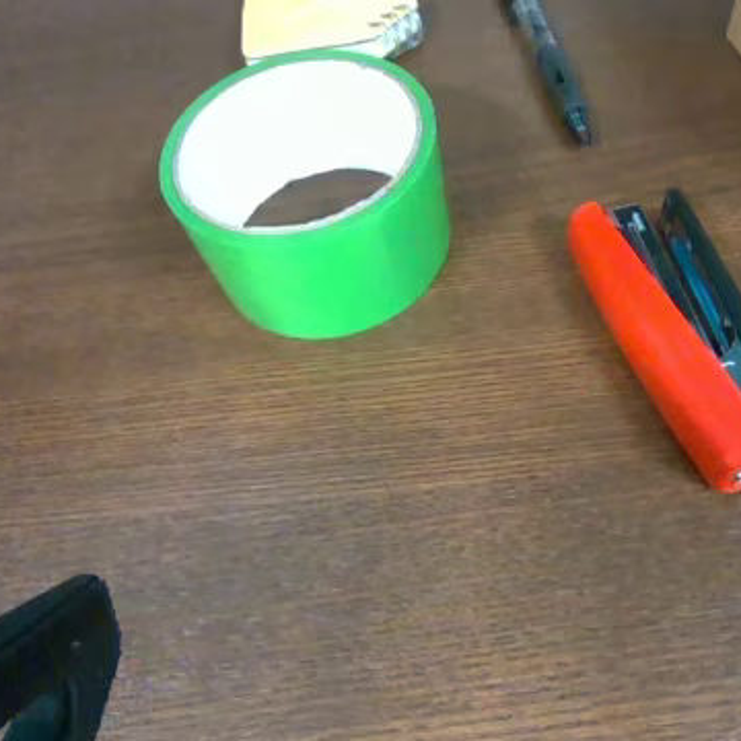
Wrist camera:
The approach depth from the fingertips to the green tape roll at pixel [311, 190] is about 20 cm.
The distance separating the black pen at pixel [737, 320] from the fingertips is 15 cm.
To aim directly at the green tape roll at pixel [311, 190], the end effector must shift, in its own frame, up.
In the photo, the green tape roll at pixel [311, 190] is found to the left of the gripper.
